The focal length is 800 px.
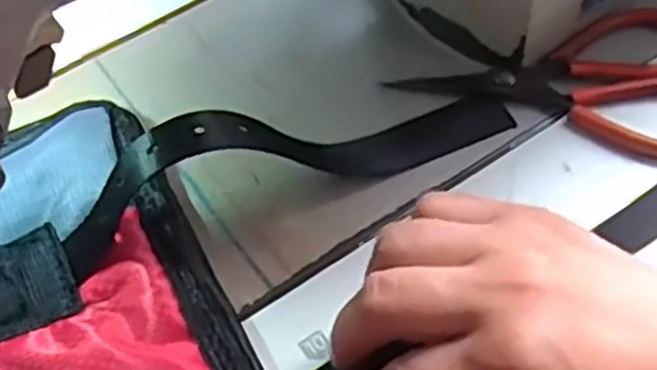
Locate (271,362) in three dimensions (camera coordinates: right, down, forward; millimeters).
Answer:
(-23, 70, 318)

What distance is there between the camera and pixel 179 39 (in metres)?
0.424

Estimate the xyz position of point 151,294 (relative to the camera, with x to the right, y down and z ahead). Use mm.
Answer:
(-72, 45, 325)

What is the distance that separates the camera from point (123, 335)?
0.312 m

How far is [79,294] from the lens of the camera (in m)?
0.328

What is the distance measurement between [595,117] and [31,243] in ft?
0.844

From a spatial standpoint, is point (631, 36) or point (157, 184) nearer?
point (157, 184)

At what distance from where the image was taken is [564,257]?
26.7 cm

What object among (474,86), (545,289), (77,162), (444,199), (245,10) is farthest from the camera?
(245,10)

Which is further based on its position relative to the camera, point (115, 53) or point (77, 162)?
point (115, 53)

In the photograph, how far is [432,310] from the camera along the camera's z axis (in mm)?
260

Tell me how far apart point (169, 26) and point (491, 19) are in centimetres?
16.9

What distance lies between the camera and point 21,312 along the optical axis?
1.061ft

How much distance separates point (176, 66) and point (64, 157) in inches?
3.42

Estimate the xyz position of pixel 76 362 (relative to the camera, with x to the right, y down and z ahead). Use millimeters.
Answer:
(-96, 68, 303)

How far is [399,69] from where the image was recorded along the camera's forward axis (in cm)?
40.6

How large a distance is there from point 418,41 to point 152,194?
0.158 meters

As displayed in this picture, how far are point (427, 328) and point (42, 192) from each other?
0.612 feet

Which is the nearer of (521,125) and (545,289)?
(545,289)

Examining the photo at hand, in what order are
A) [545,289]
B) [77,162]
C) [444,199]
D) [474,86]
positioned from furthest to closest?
[474,86], [77,162], [444,199], [545,289]

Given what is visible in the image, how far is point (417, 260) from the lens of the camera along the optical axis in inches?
10.65

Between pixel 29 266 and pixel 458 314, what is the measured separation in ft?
0.610

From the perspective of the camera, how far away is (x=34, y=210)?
0.348m
